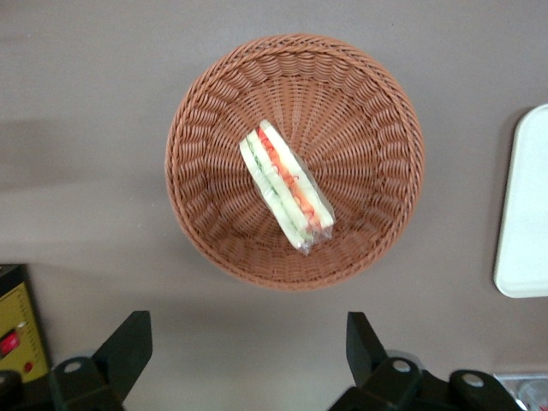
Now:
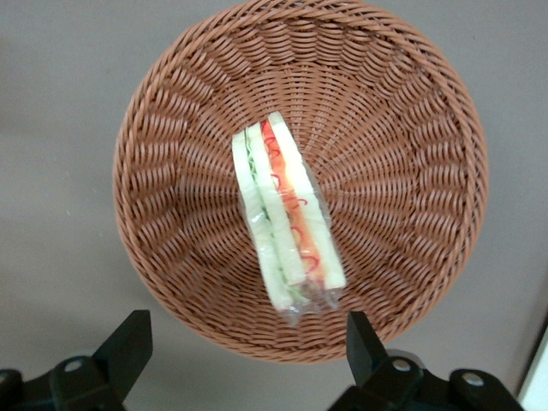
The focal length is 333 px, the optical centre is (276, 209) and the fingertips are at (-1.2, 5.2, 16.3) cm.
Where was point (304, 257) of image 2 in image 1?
[304, 212]
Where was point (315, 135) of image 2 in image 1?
[295, 128]
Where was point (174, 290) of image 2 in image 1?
[227, 258]
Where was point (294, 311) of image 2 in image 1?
[306, 246]
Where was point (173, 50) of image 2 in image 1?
[186, 98]
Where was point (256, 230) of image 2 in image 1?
[271, 203]
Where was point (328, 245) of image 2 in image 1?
[318, 201]
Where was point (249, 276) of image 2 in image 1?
[275, 237]
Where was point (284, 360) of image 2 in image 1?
[313, 287]
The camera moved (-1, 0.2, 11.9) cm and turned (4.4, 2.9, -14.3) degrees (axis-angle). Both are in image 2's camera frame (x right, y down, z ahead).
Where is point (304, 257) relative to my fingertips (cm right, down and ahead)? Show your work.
Match in image 1: (304, 212)
Lens distortion: small
Corrected for the turn = (304, 212) rotated by (-4.4, -2.9, 14.3) degrees = (283, 242)
Disparity in x = 283 - 304 = -21 px
Pixels from centre = 283 - 276 = 7 px
Depth = (focal length × move right - pixels from centre × move ahead) / disparity = (333 × (-1) - 7 × 11.9) / (-21) = (-333 - 83.3) / (-21) = -416.3 / (-21) = 19.8 cm
Right of the camera = (x - centre x) × depth / focal length = (304 - 276) × 19.8 / 333 = 1.7 cm
Down from the camera = (y - centre y) × depth / focal length = (257 - 209) × 19.8 / 333 = 2.9 cm
From the fingertips = (right, down, depth) - fingertips = (1.7, 2.9, 19.8) - (-1.2, 5.2, 16.3) = (2.9, -2.3, 3.5) cm
Between the fingers? no
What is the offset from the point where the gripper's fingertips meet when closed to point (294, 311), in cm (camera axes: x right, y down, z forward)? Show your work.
Match in image 1: (306, 246)
Lens distortion: small
Corrected for the turn = (306, 246) rotated by (-4.4, -2.9, 14.3) degrees = (276, 276)
Disparity in y = 276 - 311 = -35 px
Pixels from centre = 276 - 209 = 67 px
Depth = (focal length × move down - pixels from centre × move ahead) / disparity = (333 × 0.2 - 67 × 11.9) / (-35) = (66.6 - 797.3) / (-35) = -730.7 / (-35) = 20.9 cm
Right of the camera = (x - centre x) × depth / focal length = (294 - 276) × 20.9 / 333 = 1.1 cm
Down from the camera = (y - centre y) × depth / focal length = (311 - 209) × 20.9 / 333 = 6.4 cm
From the fingertips = (right, down, depth) - fingertips = (1.1, 6.4, 20.9) - (-1.2, 5.2, 16.3) = (2.3, 1.2, 4.6) cm
Between the fingers? no
